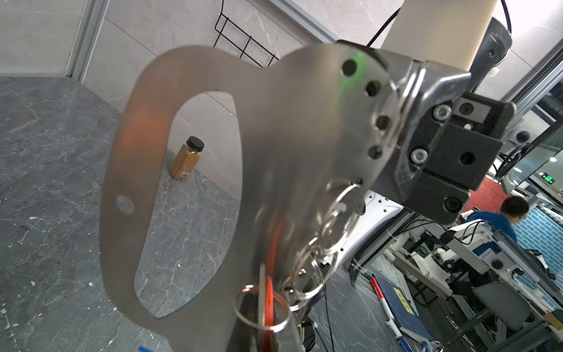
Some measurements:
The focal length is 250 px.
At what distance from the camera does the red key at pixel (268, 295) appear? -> about 9.1 cm
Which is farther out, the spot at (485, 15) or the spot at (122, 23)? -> the spot at (122, 23)
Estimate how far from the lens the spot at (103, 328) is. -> about 30.9 cm
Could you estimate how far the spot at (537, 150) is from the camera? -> about 52.6 cm
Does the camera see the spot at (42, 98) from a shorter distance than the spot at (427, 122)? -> no
